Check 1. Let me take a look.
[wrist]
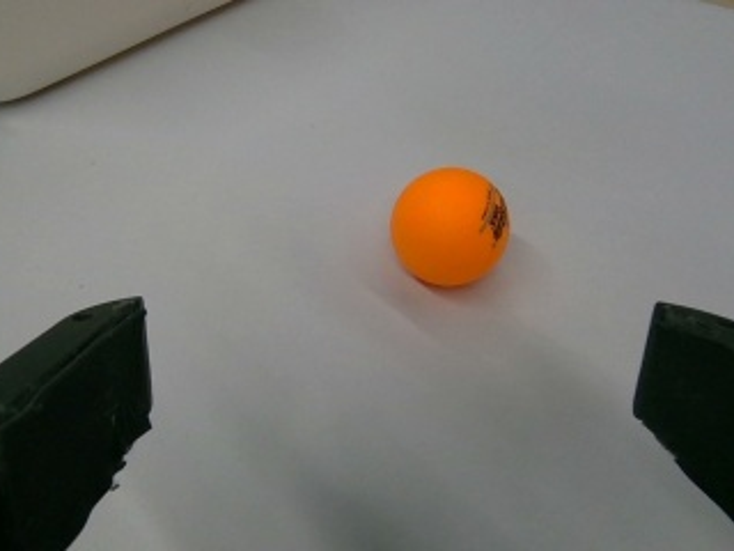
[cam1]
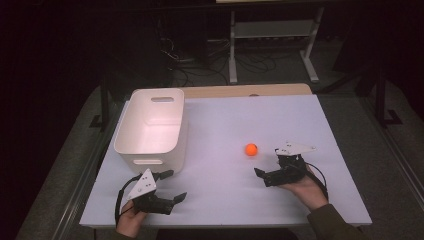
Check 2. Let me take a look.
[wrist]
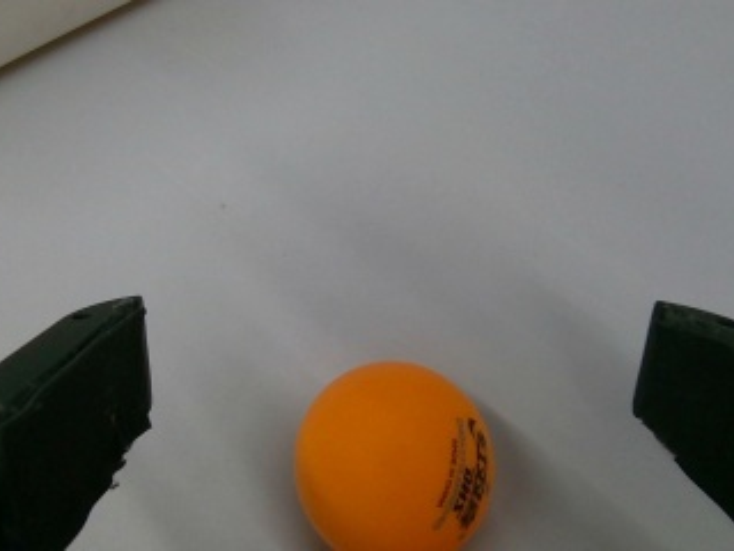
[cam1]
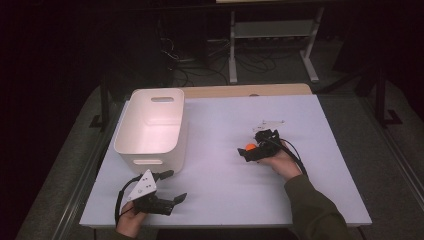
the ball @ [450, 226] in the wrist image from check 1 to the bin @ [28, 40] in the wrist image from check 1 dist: 0.231 metres
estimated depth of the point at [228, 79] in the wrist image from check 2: 0.204 metres
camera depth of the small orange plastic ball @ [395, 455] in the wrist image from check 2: 0.090 metres
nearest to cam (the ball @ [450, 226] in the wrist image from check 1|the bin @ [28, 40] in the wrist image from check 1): the ball
